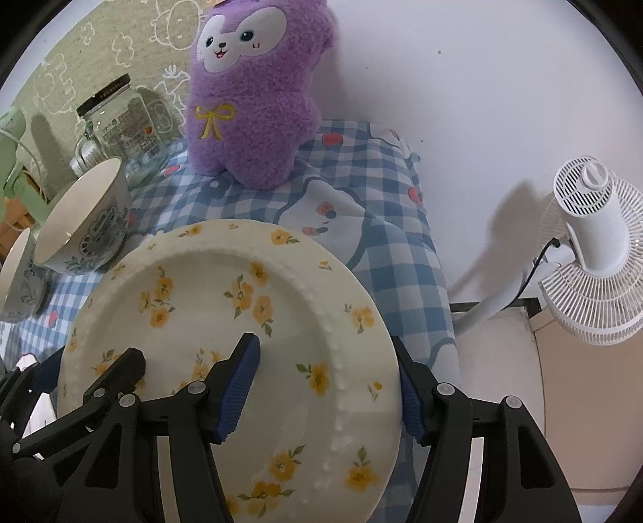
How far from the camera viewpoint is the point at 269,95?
144 millimetres

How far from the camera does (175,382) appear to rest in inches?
4.50

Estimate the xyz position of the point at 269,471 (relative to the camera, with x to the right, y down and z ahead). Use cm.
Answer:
(-2.2, 8.5, 8.2)

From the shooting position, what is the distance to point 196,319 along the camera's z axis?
0.435ft

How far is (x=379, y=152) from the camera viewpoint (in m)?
0.223

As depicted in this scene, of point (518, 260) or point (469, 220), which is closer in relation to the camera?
point (469, 220)

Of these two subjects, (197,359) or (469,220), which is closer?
(197,359)

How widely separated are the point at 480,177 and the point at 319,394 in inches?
16.14

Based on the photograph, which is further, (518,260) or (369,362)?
(518,260)

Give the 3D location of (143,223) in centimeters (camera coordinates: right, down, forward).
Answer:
(-17.7, -5.3, 19.8)

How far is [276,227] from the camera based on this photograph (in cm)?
13.9

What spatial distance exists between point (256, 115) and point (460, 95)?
0.840ft

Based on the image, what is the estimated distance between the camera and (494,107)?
21.1cm

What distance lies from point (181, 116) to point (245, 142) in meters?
0.182

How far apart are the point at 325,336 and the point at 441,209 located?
39.6 cm

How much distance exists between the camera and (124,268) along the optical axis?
0.129 meters

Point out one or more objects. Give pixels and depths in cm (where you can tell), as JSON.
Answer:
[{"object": "large green-rimmed bowl", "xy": [84, 225]}, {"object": "purple plush toy", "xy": [257, 97], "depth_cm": 14.2}, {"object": "white fan", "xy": [591, 250]}]

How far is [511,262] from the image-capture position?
21.57 inches
